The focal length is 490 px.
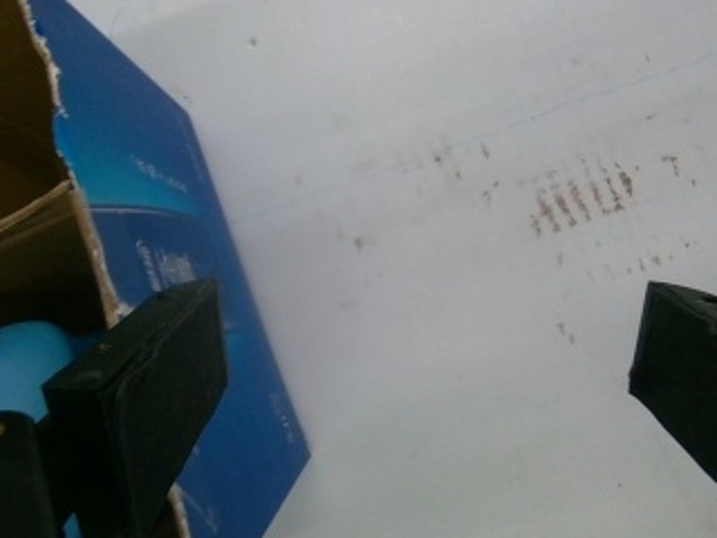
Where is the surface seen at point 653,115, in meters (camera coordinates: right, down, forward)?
(0.195, -0.102, 0.311)

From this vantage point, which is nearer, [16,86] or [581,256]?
[16,86]

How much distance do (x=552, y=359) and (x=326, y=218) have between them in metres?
0.175

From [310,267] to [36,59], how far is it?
18.1 centimetres

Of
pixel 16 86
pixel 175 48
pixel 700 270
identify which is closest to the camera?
pixel 16 86

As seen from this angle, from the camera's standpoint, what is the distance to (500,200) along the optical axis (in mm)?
316

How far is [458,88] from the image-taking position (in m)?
0.321

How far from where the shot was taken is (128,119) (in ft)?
0.735

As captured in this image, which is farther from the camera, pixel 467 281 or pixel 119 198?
pixel 467 281

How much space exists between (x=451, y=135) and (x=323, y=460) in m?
0.230

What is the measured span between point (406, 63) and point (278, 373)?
0.729 feet

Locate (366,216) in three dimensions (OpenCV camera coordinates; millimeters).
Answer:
(6, -35, 322)

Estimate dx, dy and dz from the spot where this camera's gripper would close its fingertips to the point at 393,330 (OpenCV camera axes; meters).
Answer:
(0.008, 0.034, 0.206)

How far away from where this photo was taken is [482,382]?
0.313 metres

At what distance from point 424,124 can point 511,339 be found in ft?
0.503

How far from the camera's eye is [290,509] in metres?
0.319

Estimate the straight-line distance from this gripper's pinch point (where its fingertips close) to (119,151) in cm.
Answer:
15.6

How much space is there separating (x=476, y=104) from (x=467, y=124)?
1.5 cm

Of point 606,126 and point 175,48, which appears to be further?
point 175,48

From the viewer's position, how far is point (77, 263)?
0.233 meters

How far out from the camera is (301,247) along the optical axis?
32.4 cm

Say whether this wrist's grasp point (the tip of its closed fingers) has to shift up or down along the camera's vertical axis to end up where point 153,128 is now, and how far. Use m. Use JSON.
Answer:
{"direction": "up", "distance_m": 0.078}

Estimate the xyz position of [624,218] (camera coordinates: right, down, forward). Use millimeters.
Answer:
(174, -33, 310)

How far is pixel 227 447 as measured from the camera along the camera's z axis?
0.206 metres

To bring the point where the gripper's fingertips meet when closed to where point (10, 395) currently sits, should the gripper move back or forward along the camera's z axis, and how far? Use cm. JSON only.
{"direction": "forward", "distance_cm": 4.6}

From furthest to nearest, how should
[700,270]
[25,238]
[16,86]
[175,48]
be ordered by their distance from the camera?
[175,48] → [700,270] → [16,86] → [25,238]

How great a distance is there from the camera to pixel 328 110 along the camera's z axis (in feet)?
1.071
